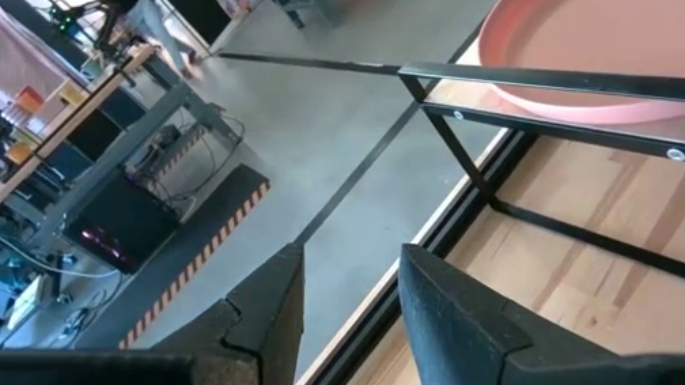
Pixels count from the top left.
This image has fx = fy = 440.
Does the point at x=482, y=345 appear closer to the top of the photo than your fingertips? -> No.
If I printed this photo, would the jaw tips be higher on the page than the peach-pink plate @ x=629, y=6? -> No.
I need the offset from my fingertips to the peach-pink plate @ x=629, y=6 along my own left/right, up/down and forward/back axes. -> To get to the peach-pink plate @ x=629, y=6: 0.177 metres to the right, 0.068 metres up and 0.187 metres forward.
